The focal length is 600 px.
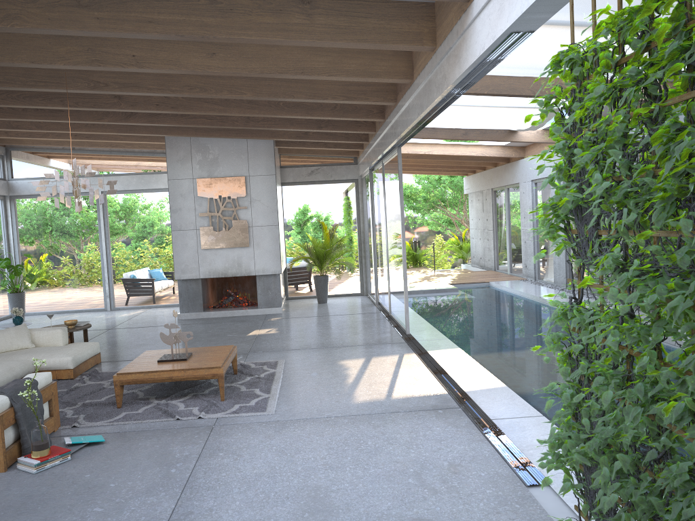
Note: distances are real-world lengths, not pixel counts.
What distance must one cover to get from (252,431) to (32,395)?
1775 millimetres

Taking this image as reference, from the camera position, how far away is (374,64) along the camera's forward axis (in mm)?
6296

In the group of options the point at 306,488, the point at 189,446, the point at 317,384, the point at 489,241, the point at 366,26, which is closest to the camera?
the point at 306,488

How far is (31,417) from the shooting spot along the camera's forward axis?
4768 millimetres

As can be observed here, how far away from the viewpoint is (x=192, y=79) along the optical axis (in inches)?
289

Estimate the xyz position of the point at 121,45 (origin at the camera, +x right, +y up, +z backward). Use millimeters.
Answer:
(-2304, 2193, -6125)

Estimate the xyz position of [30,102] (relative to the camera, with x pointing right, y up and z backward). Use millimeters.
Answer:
(-4397, 2191, -8358)

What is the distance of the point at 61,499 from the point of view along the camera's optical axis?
12.6ft

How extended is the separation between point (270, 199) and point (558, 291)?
631 cm

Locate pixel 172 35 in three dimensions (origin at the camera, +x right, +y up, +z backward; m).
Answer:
(-1.46, 1.88, -5.03)

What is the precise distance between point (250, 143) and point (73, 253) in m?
5.17

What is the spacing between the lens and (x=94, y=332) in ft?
34.6

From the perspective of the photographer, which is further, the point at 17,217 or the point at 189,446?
the point at 17,217

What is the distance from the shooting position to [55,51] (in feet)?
20.0

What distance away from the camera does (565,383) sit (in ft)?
9.00

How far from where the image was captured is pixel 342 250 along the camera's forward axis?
12467 mm

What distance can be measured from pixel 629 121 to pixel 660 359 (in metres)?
0.86

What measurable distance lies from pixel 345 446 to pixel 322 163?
991 cm

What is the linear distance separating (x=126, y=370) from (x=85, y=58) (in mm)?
3175

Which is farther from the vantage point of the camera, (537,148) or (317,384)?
(537,148)

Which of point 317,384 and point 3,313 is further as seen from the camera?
point 3,313

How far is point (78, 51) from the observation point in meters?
6.10

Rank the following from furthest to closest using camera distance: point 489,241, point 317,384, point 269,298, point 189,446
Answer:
point 489,241 → point 269,298 → point 317,384 → point 189,446
